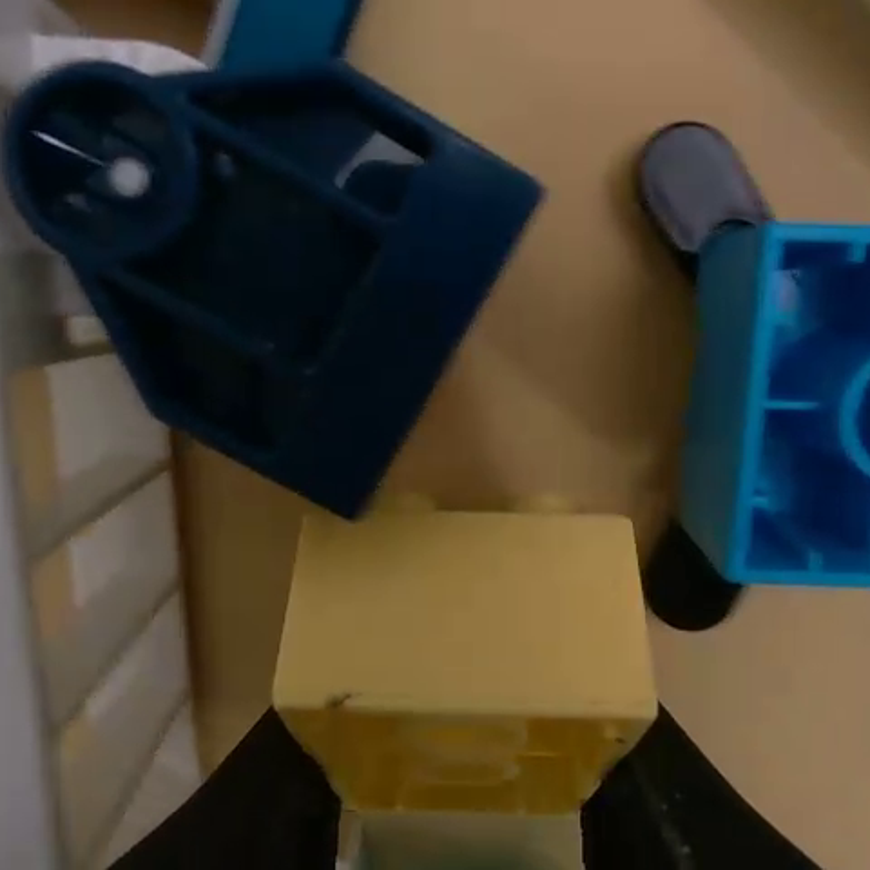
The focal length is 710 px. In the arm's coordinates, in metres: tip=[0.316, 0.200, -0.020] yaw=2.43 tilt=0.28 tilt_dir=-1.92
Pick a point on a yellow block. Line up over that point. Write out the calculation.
Yellow block: at (463, 617)
Spot straight below the gripper: (461, 698)
Error right in the picture ≈ 0.003 m
Error up in the picture ≈ 0.022 m
Picture right, in the arm's axes = (cos(yaw), sin(yaw)) = (cos(2.43), sin(2.43)) = (-0.757, 0.653)
Picture up, in the arm's axes = (-sin(yaw), cos(yaw)) = (-0.653, -0.757)
Move = error right × picture right + error up × picture up = 0.003 × (-0.757, 0.653) + 0.022 × (-0.653, -0.757) = (-0.017, -0.015) m
New position = tip + move = (0.316, 0.200) + (-0.017, -0.015) = (0.299, 0.185) m
Length of the move = √((-0.017)² + (-0.015)²) = 0.023 m
Lined up already (within 0.02 m)? 0.023 ≥ 0.02, so no
